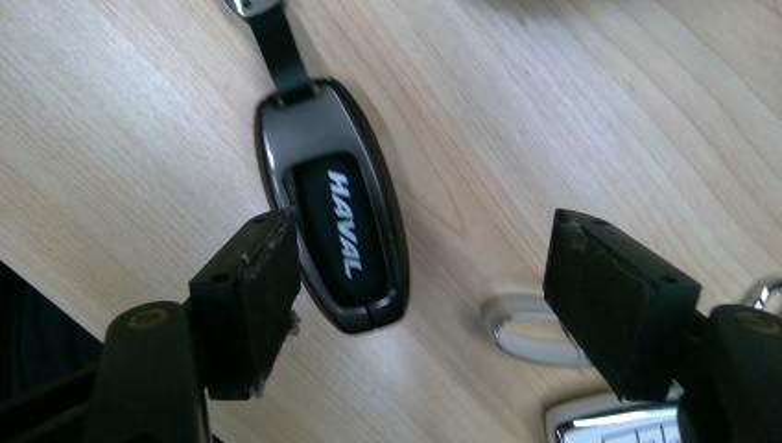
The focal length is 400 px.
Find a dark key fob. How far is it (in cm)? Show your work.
Position in the image: (327, 178)
Opposite edges: (300, 102), (376, 328)
Span in pixels = sqrt((376 - 300)**2 + (328 - 102)**2) = 238 px
Physical span ~ 8.0 cm
Depth = focal length * physical span / span in pixels = 400 * 8.0 / 238 = 13.4 cm
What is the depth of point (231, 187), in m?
0.14
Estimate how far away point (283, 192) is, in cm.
12.8
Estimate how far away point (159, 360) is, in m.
0.06
